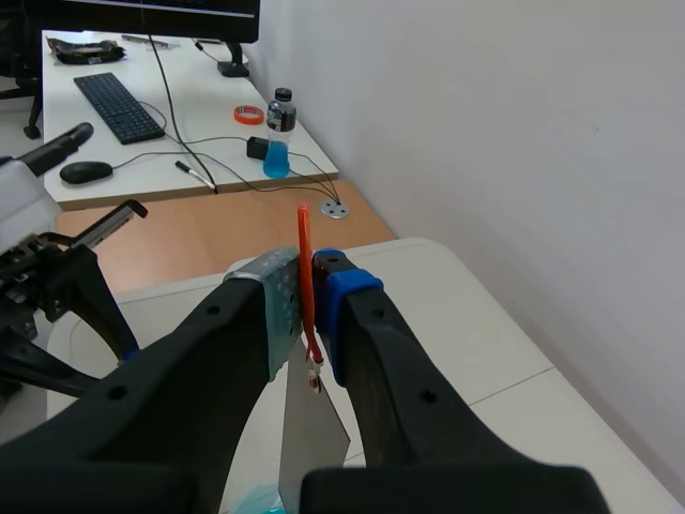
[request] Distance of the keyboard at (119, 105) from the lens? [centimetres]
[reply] 116.9 centimetres.
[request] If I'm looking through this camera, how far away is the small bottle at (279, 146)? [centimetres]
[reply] 105.6 centimetres.
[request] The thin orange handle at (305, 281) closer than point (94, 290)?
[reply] Yes.
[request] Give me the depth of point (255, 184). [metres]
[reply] 1.062 metres.
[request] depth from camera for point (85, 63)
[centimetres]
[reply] 134.3 centimetres.
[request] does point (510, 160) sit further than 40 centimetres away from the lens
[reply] Yes.
